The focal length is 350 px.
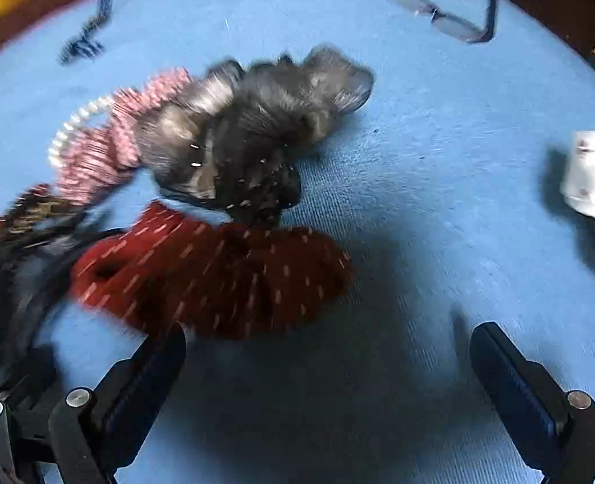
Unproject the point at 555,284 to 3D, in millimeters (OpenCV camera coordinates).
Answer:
(115, 21, 125)

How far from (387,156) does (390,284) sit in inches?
2.82

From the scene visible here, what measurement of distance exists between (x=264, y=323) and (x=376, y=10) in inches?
11.68

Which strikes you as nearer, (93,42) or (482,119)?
(482,119)

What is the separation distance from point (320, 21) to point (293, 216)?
0.21 meters

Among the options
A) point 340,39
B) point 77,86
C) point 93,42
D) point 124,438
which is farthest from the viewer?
point 93,42

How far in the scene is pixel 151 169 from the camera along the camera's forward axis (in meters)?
0.15

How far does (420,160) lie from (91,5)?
2.133ft

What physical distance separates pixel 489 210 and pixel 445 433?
0.10 meters

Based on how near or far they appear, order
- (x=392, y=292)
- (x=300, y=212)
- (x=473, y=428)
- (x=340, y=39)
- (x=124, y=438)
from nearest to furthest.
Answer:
1. (x=124, y=438)
2. (x=473, y=428)
3. (x=392, y=292)
4. (x=300, y=212)
5. (x=340, y=39)

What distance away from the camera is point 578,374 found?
103 mm

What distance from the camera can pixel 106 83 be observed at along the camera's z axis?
0.26m

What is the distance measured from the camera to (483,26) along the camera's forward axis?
0.24 m

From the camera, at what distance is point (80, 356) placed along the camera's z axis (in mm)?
139

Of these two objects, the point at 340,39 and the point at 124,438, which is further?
the point at 340,39

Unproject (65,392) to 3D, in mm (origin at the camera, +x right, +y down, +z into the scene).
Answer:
(-113, 74, 131)

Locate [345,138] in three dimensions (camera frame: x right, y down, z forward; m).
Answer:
(0.026, -0.057, 0.185)

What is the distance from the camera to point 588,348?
10.8cm

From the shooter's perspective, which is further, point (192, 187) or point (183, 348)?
point (192, 187)

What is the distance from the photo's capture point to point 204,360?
13.3 cm

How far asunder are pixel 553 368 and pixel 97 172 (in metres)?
0.24

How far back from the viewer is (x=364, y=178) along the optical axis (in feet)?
0.55

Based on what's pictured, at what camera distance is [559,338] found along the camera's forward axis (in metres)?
0.11
